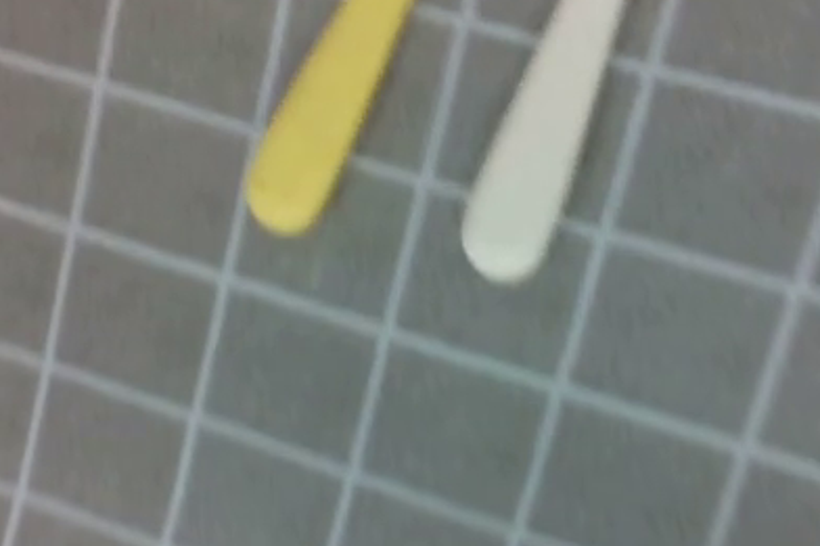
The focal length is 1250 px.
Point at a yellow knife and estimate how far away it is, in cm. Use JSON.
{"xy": [325, 107], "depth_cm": 32.9}
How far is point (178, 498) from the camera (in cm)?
36.4
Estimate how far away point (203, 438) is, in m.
0.358
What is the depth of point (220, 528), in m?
0.362
